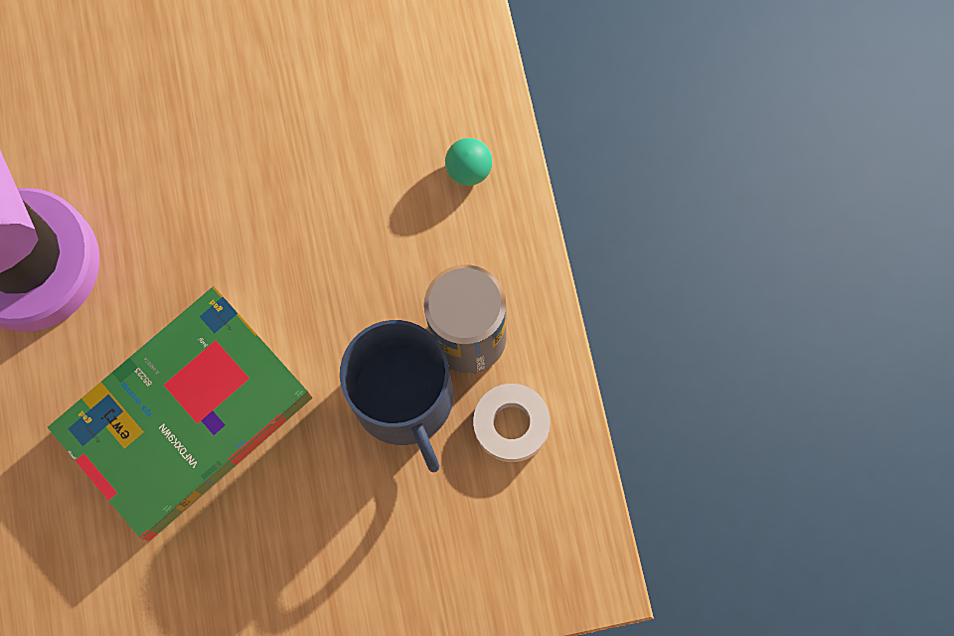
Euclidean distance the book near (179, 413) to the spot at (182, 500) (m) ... 0.07
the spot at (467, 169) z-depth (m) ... 1.22
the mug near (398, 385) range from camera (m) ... 1.21
